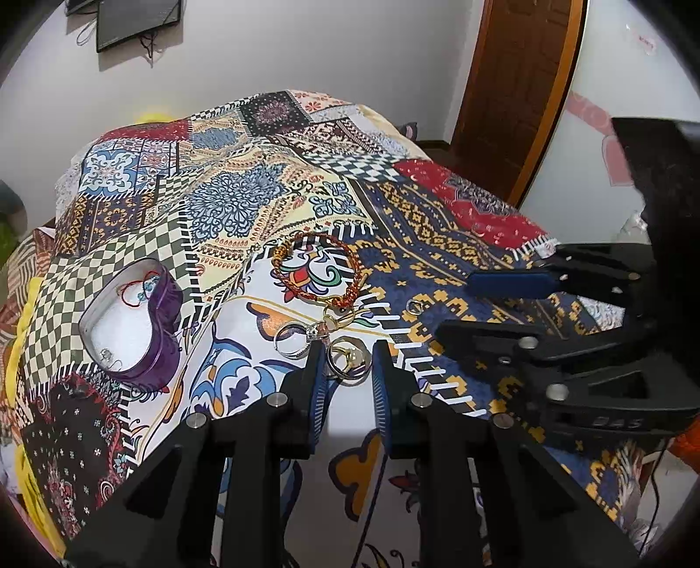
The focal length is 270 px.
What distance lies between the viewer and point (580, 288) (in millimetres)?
114

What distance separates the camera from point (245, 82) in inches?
37.58

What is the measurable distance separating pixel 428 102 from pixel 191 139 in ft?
5.691

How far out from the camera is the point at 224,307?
165 mm

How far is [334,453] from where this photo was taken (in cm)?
9.8

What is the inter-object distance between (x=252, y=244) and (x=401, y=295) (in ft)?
0.433

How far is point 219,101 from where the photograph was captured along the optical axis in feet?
3.158

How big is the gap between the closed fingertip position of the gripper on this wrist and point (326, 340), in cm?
1.6

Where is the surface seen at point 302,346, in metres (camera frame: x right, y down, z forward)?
(-0.025, 0.034, 0.136)

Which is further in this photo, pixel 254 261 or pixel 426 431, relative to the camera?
pixel 254 261

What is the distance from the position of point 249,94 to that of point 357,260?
4.363 ft

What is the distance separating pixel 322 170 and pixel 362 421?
240 millimetres

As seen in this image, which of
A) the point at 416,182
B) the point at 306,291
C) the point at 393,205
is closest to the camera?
the point at 306,291

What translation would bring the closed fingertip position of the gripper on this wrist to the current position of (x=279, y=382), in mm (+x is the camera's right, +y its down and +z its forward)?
(-34, 14, -10)

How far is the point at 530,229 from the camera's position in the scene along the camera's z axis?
0.250 m

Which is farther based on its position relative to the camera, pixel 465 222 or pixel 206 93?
pixel 206 93

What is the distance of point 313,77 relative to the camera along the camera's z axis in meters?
1.106

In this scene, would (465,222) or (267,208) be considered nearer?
(267,208)

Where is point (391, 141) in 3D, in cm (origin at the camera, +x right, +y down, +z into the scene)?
(8.5, -29.5, 50.6)

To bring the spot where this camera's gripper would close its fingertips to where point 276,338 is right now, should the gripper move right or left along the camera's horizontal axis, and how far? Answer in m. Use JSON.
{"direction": "left", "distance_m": 0.040}

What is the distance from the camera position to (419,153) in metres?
0.518

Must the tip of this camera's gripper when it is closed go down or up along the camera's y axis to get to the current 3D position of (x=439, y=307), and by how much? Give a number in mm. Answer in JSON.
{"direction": "up", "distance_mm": 20}

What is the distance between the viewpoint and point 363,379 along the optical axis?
0.125m

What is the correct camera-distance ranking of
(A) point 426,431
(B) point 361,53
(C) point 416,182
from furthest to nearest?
1. (B) point 361,53
2. (C) point 416,182
3. (A) point 426,431

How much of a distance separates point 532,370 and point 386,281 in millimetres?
106

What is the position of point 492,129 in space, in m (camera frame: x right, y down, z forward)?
(0.971, -1.047, 1.439)

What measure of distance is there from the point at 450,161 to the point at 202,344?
214.2 cm
